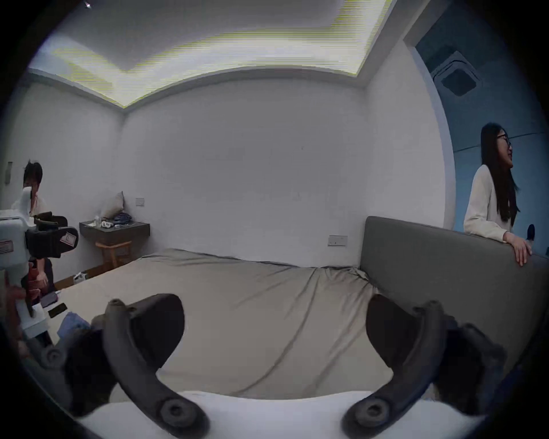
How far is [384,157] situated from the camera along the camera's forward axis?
107.1 cm

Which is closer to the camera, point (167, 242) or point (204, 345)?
point (204, 345)

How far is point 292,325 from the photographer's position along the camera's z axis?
65.2 cm

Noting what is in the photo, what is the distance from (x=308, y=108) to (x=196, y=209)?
1438 millimetres

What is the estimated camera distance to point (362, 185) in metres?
1.300

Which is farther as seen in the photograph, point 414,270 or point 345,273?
point 345,273

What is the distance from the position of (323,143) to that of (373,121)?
1.868 ft

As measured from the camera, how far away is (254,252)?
4.766 ft

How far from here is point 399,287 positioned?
2.334 ft

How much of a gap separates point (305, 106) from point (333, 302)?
63.35 inches

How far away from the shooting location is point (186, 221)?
1.484m

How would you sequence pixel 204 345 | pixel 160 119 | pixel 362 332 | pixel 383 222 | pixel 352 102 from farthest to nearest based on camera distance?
pixel 160 119
pixel 352 102
pixel 383 222
pixel 362 332
pixel 204 345

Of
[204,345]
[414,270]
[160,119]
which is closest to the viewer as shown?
[204,345]

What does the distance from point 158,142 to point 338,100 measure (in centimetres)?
199.2

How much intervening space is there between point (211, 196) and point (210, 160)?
13.67 inches

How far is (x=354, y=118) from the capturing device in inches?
48.65

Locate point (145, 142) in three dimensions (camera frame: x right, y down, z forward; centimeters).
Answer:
(-157.9, -94.8, 144.2)

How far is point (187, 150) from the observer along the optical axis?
1410mm

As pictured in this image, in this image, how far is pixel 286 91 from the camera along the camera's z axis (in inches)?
49.65

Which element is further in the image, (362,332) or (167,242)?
(167,242)

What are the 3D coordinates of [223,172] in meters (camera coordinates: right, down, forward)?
(-0.466, -0.436, 1.401)

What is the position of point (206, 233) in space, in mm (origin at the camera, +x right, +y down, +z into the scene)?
(-658, 130, 1476)

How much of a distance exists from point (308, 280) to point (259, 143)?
1.207m
